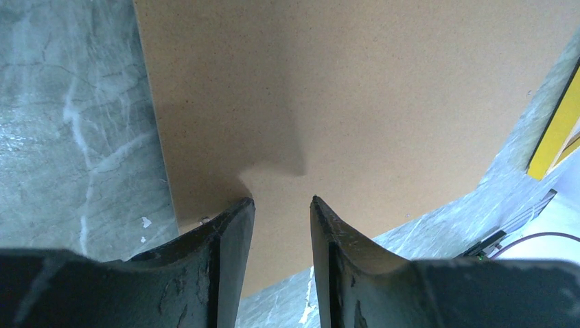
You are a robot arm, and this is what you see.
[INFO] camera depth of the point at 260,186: 15 cm
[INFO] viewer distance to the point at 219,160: 13 cm
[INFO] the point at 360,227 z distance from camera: 24 cm
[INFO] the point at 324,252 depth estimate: 9 cm
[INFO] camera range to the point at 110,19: 8 cm
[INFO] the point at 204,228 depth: 10 cm
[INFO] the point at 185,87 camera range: 10 cm
